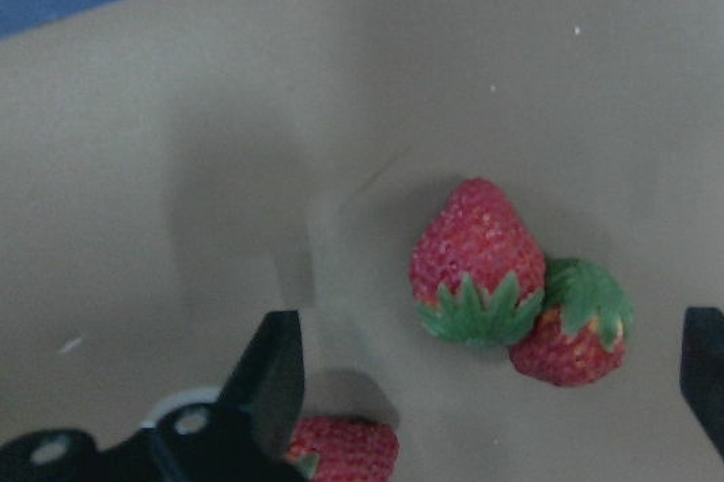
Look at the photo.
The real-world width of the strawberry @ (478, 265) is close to 3 centimetres.
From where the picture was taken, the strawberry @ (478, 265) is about 14 centimetres away.
